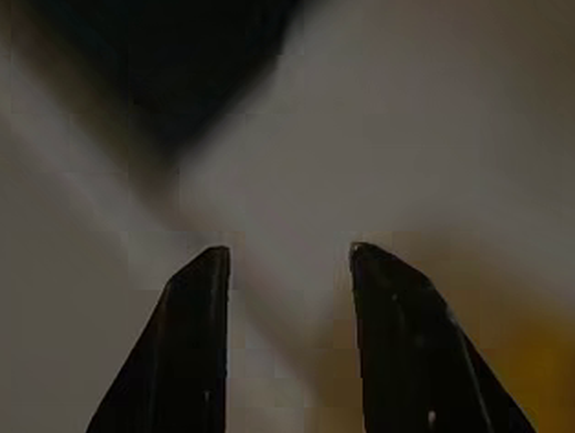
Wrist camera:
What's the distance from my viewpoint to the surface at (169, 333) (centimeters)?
8.5

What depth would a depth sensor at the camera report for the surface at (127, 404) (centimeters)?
7.7

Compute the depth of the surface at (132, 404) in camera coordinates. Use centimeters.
7.7

